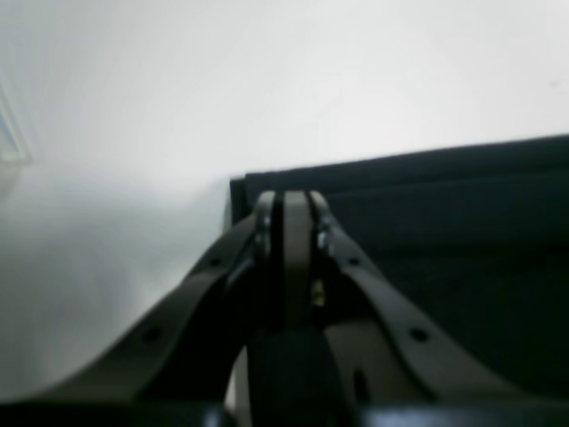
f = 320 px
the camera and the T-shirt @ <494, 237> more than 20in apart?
No.
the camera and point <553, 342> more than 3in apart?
Yes.
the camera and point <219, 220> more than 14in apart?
No.
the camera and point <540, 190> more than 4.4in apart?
Yes.
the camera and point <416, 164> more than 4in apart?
Yes.
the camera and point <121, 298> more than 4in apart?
Yes.
